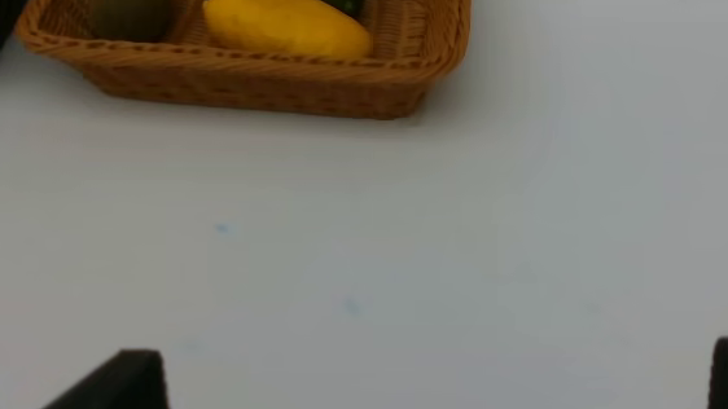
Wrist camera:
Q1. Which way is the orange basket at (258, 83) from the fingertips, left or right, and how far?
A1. Left: 97 millimeters.

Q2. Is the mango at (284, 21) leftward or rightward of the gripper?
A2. Left.

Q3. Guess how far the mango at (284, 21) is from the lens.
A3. Roughly 535 millimeters.

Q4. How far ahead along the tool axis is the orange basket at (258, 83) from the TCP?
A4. Roughly 419 millimeters.

